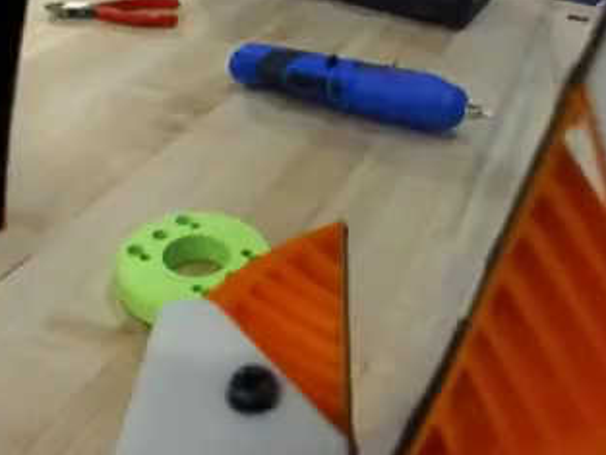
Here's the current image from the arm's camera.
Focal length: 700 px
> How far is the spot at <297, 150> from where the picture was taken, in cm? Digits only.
55.1
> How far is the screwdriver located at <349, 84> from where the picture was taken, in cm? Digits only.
57.7
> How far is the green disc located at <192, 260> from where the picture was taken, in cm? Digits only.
42.9
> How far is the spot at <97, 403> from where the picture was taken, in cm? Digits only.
34.7
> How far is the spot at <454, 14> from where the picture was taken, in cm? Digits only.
77.1
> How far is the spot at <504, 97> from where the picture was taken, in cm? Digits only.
65.2
